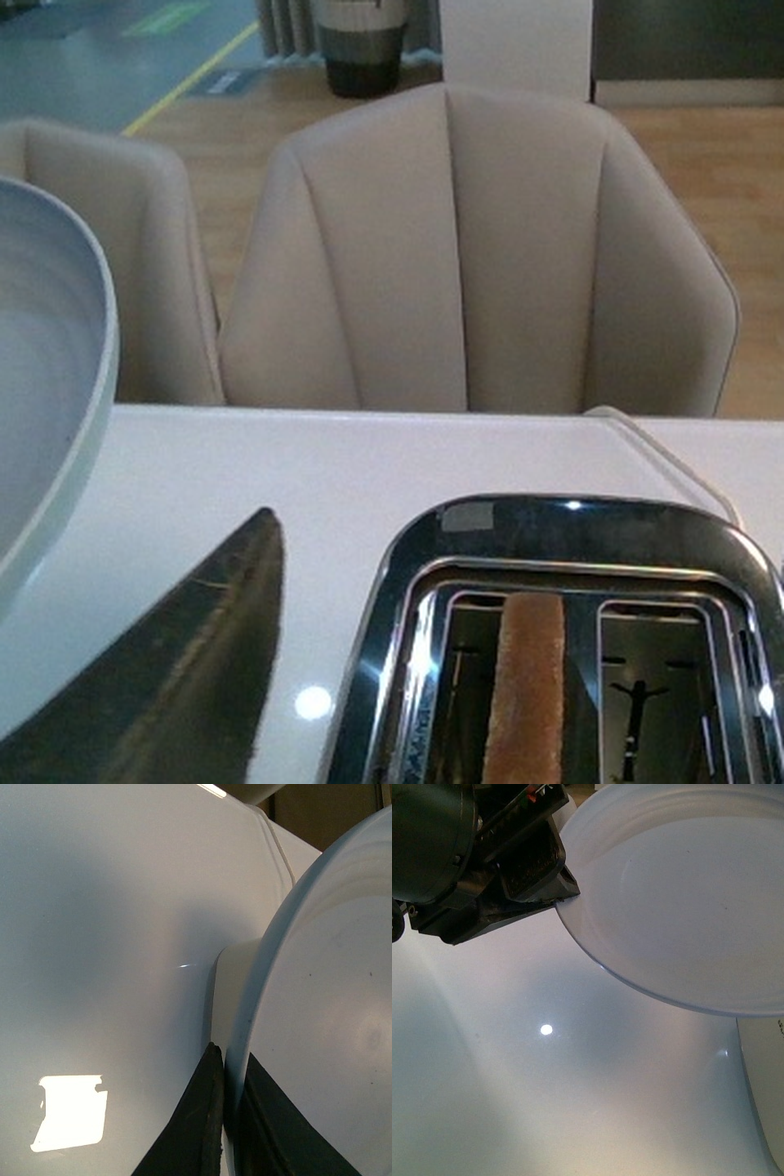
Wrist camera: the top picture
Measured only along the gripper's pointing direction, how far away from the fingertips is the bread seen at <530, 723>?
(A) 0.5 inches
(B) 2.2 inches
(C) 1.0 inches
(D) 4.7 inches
B
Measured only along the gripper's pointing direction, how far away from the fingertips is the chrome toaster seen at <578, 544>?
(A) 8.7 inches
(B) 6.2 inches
B
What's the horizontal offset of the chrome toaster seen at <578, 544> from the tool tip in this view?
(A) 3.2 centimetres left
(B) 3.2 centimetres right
B
